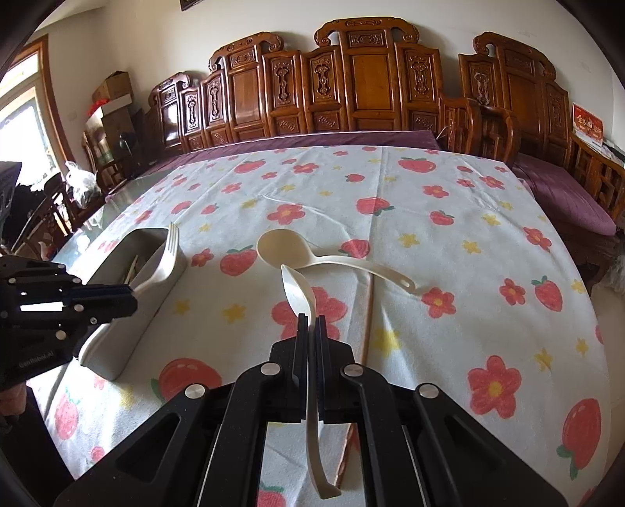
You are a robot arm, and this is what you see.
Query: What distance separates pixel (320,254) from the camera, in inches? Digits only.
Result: 10.7
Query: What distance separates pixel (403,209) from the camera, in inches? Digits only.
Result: 12.3
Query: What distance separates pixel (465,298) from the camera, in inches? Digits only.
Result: 7.8
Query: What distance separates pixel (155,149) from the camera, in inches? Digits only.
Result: 59.1
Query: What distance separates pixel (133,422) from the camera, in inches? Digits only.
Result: 5.7
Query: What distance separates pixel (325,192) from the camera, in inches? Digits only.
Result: 14.8
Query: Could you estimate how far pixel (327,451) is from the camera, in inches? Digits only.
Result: 5.1
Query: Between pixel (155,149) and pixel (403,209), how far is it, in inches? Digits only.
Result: 79.7
